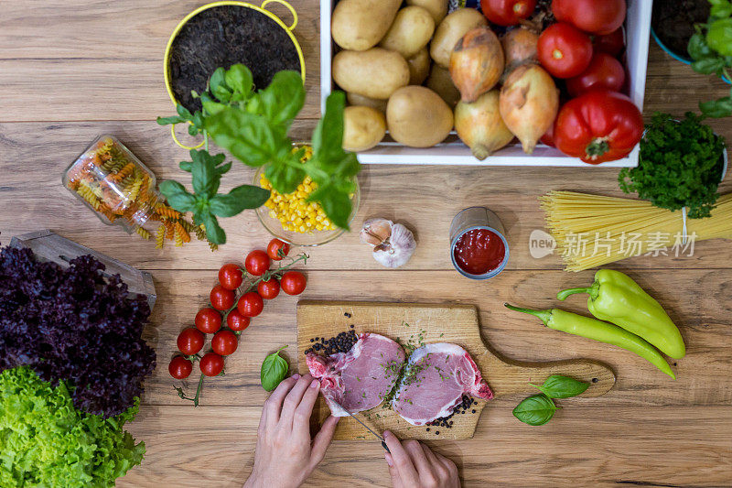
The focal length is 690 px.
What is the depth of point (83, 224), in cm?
82.0
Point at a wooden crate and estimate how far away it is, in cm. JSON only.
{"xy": [72, 249], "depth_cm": 80.0}
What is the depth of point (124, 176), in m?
0.754
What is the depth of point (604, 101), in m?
0.622
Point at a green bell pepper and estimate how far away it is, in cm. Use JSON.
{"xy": [631, 310], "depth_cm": 78.3}
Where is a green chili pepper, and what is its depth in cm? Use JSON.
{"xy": [598, 334], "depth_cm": 80.8}
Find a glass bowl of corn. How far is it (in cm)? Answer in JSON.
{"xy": [298, 214], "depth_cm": 75.2}
